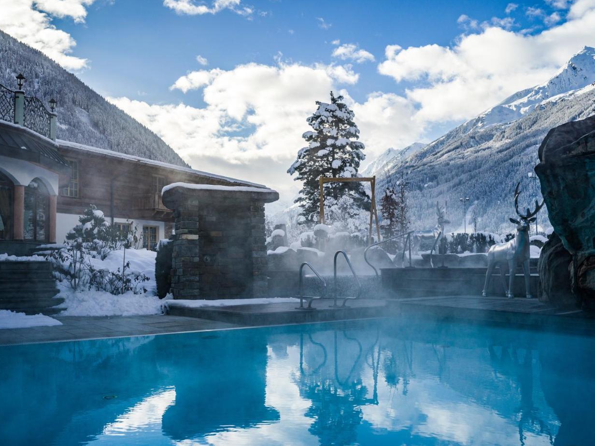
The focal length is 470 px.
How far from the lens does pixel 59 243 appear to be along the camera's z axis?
1961 cm

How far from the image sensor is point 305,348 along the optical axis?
6223mm

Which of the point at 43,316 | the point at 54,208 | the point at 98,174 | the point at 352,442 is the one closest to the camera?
the point at 352,442

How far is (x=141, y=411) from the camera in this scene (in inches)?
144

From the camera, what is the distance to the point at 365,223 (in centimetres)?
3219

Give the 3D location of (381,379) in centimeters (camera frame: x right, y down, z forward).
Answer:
(83, 155, 469)

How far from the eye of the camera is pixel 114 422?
3385 mm

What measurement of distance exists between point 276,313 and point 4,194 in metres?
13.7

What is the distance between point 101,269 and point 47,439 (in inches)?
325

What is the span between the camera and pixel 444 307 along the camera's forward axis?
7.97 m

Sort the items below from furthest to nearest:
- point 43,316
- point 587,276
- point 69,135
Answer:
point 69,135
point 43,316
point 587,276

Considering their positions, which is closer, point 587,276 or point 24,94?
point 587,276

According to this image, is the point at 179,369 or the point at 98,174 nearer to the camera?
the point at 179,369

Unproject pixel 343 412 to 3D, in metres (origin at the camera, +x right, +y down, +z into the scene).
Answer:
(0.35, 1.47, 3.66)

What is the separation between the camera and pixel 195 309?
28.7 ft

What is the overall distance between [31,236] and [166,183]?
9.28 m

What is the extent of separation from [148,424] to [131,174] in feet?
78.6

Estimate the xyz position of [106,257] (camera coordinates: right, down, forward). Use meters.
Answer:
(-5.01, 0.90, 12.40)

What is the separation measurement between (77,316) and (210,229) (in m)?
3.10

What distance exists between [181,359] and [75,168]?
2070 cm

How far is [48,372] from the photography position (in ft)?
15.8

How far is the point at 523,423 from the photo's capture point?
11.1ft
